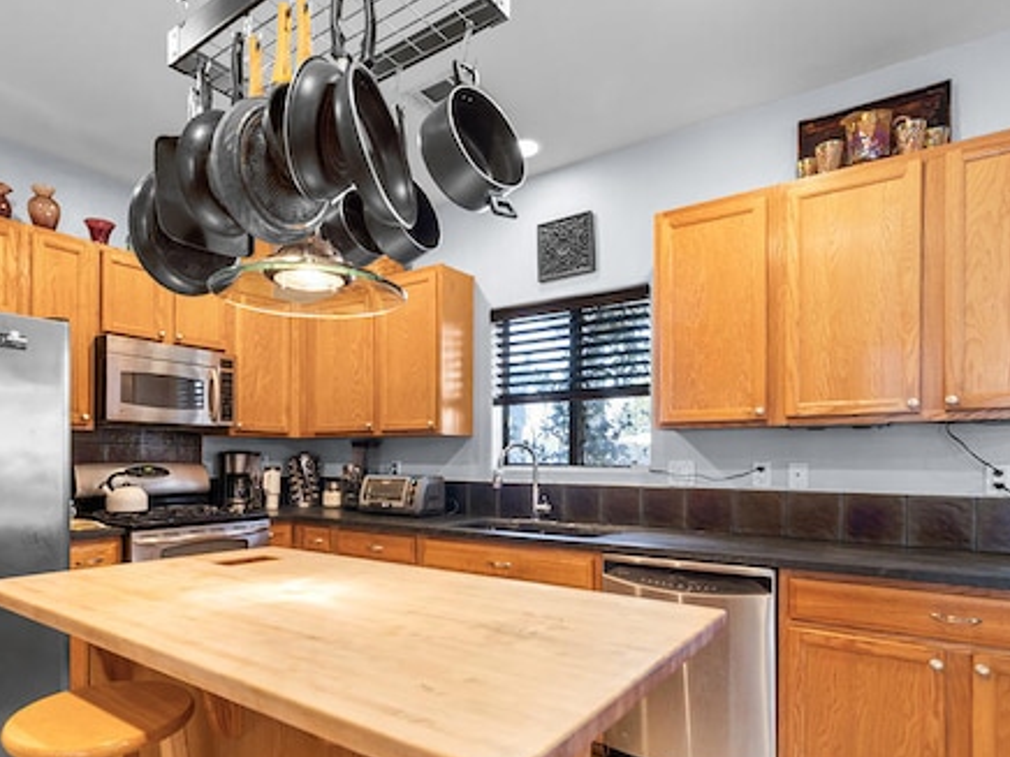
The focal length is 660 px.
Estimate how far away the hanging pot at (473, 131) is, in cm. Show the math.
Opposite edges: (425, 91), (515, 218)
True size: about 31.1 cm
Size in pixels = sqrt((515 - 425)^2 + (218 - 91)^2) = 156 px
Distance = focal length * true size / size in pixels = 660 * 31.1 / 156 = 131.6 cm
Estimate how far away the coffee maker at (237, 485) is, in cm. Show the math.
Opposite edges: (239, 450), (239, 512)
True size: about 38.8 cm
Size in pixels = 512 - 450 = 62 px
Distance = focal length * true size / size in pixels = 660 * 38.8 / 62 = 413.0 cm
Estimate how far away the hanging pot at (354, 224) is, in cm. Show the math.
Opposite edges: (344, 194), (371, 264)
True size: about 17.9 cm
Size in pixels = sqrt((371 - 344)^2 + (264 - 194)^2) = 75 px
Distance = focal length * true size / size in pixels = 660 * 17.9 / 75 = 157.5 cm
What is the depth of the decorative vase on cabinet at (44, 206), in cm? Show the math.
Opposite edges: (44, 184), (44, 229)
True size: about 21.9 cm
Size in pixels = 229 - 184 = 45 px
Distance = focal length * true size / size in pixels = 660 * 21.9 / 45 = 321.2 cm
